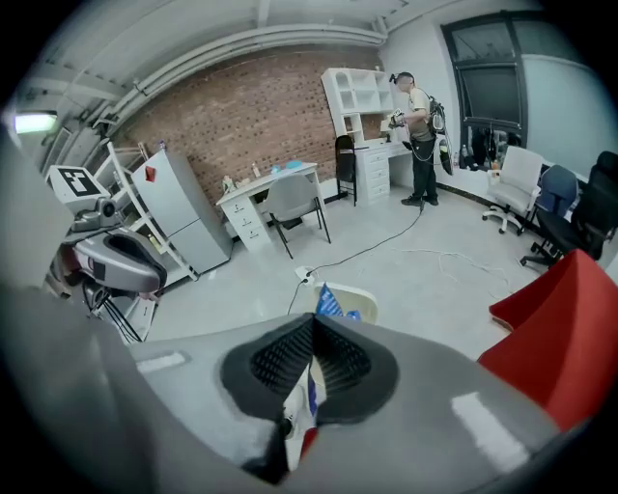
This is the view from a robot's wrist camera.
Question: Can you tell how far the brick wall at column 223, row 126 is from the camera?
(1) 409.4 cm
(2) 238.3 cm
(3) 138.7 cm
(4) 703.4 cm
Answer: 3

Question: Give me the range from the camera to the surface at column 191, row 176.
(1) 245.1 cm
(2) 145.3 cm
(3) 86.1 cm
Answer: 2

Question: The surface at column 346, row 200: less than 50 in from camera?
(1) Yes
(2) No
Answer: 2

